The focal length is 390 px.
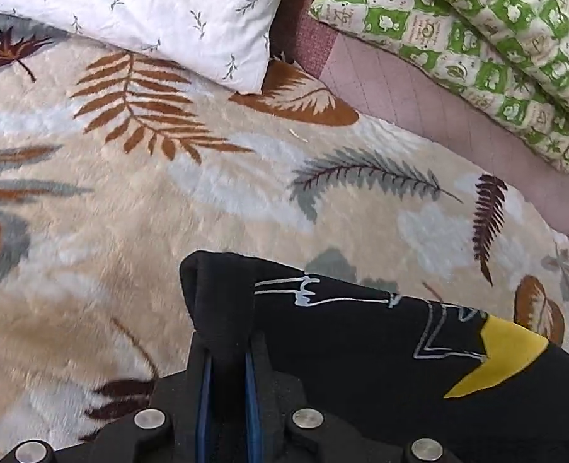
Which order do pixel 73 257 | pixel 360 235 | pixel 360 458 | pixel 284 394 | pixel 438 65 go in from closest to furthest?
pixel 360 458 → pixel 284 394 → pixel 73 257 → pixel 360 235 → pixel 438 65

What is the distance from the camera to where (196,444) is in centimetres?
6.9

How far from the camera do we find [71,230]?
21.4cm

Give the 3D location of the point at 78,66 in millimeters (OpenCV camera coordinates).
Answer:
(-186, -157, 300)

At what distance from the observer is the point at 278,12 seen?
42.2 cm

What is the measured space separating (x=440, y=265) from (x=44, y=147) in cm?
36.4

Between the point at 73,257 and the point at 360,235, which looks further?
the point at 360,235

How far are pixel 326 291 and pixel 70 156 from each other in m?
0.21

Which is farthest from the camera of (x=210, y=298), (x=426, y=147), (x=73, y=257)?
(x=426, y=147)

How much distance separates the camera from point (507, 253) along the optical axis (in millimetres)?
443

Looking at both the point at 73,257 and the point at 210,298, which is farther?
the point at 73,257

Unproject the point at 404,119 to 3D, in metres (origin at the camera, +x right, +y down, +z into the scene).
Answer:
(0.166, -0.150, 0.496)

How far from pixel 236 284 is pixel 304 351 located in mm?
35

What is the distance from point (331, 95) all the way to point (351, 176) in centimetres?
13.8

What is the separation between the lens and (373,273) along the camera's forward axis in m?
0.32

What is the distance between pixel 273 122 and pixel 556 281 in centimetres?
47.2

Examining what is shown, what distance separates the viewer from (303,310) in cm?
13.2

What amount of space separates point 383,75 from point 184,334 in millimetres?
400

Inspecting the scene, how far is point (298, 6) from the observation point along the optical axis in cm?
41.8

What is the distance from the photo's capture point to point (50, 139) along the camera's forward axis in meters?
0.25

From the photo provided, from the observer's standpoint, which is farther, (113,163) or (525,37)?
(525,37)

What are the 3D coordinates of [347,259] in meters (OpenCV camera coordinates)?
(0.051, 0.022, 0.311)

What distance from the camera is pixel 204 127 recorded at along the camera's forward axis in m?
0.33
